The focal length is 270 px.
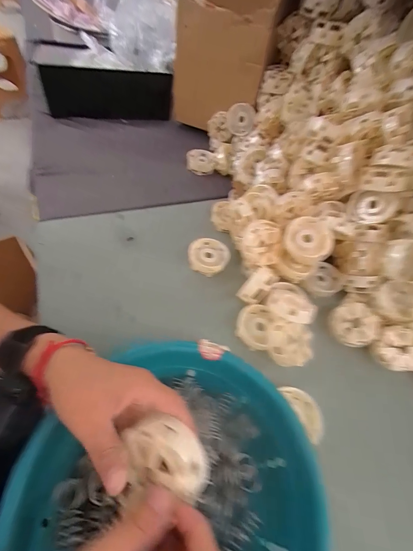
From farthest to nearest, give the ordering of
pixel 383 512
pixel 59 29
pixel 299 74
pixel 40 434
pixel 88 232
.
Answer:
1. pixel 59 29
2. pixel 299 74
3. pixel 88 232
4. pixel 383 512
5. pixel 40 434

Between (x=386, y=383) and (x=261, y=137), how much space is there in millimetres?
526

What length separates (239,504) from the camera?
0.278 meters

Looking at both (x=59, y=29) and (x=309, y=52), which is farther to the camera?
(x=59, y=29)

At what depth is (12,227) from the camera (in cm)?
147.2

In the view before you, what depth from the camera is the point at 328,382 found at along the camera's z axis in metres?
0.451

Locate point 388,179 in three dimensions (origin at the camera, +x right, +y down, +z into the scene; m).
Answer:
(0.272, -0.144, 0.407)

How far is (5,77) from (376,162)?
2.689 m

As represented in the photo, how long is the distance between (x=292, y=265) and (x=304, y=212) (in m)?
0.090

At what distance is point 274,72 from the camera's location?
0.576m

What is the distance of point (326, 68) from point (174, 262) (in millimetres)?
471

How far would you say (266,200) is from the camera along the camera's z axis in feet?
1.605

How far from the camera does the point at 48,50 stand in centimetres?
74.3

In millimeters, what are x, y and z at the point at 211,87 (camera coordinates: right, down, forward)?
(12, -518, 743)

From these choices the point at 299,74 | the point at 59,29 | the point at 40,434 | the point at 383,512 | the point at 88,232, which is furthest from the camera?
the point at 59,29

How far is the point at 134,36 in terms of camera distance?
774 millimetres

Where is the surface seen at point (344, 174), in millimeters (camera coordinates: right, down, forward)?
(223, -163, 438)

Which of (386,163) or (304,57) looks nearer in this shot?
(386,163)

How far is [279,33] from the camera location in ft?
1.760

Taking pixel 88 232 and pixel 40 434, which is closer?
pixel 40 434

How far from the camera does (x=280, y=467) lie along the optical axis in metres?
0.285

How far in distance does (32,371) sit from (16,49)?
267.0cm

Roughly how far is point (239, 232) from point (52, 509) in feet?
1.383
